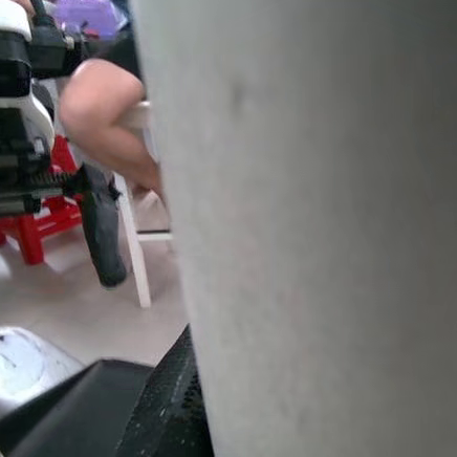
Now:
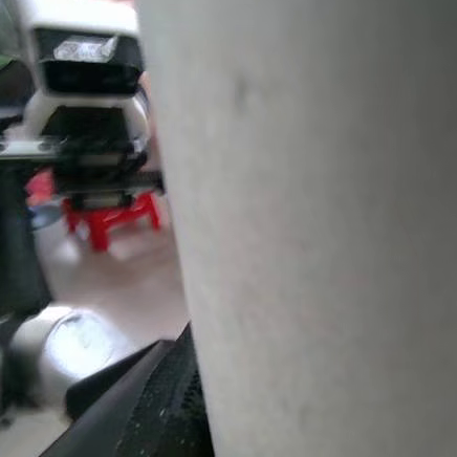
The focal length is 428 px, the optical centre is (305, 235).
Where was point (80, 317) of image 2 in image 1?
[7, 334]
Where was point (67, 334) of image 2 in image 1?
out of view
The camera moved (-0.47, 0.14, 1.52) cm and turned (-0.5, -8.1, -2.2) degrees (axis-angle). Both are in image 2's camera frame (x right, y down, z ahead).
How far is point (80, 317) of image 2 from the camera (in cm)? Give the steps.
In image 1: (7, 334)
Lens distortion: small
With the camera's turn undone = (7, 334) rotated by (0.5, 8.1, 2.2) degrees = (87, 313)
Disparity in x = 87 − 80 = 7 px, too small to triangulate
Depth ≈ 33.1 cm
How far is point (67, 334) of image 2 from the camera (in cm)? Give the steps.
In image 1: out of view, so can't triangulate
Depth ≈ 32.0 cm
